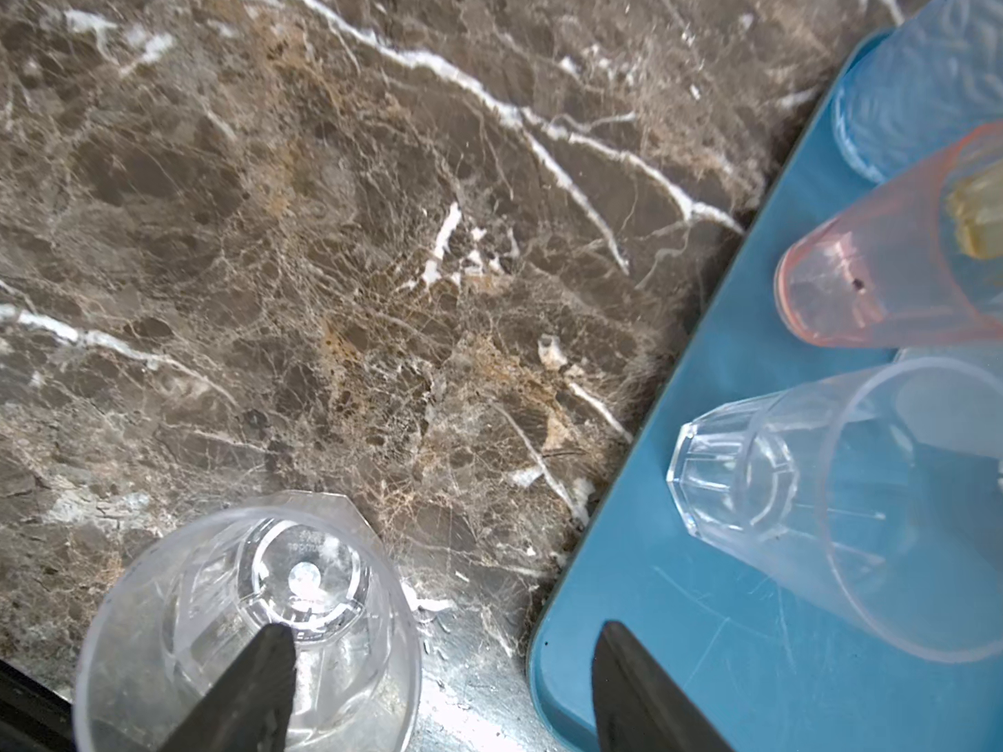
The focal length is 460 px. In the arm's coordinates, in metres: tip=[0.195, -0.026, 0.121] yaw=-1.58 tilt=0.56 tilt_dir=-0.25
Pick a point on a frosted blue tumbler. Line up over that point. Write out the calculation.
Frosted blue tumbler: pixel (924, 98)
Going straight down, the gripper lands at: (396, 533)
Offset right in the picture: about 0.229 m
Offset up in the picture: about 0.180 m
Picture right, in the arm's axes = (cos(yaw), sin(yaw)) = (cos(-1.58), sin(-1.58)) = (-0.009, -1.000)
Picture up, in the arm's axes = (-sin(yaw), cos(yaw)) = (1.000, -0.009)
Move = offset right * picture right + offset up * picture up = 0.229 * (-0.009, -1.000) + 0.180 * (1.000, -0.009) = (0.178, -0.231) m
New position = tip + move = (0.195, -0.026) + (0.178, -0.231) = (0.373, -0.257) m
Length of the move = sqrt(0.178^2 + (-0.231)^2) = 0.292 m
Already lined up (within 0.02 m)? 0.292 >= 0.02, so no
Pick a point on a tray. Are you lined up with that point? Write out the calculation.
Tray: pixel (860, 724)
Going straight down, the gripper lands at: (396, 533)
Offset right in the picture: about 0.231 m
Offset up in the picture: about -0.094 m
Picture right, in the arm's axes = (cos(yaw), sin(yaw)) = (cos(-1.58), sin(-1.58)) = (-0.009, -1.000)
Picture up, in the arm's axes = (-sin(yaw), cos(yaw)) = (1.000, -0.009)
Move = offset right * picture right + offset up * picture up = 0.231 * (-0.009, -1.000) + (-0.094) * (1.000, -0.009) = (-0.096, -0.230) m
New position = tip + move = (0.195, -0.026) + (-0.096, -0.230) = (0.099, -0.256) m
Length of the move = sqrt((-0.096)^2 + (-0.230)^2) = 0.249 m
Lined up (within 0.02 m)? 0.249 >= 0.02, so no
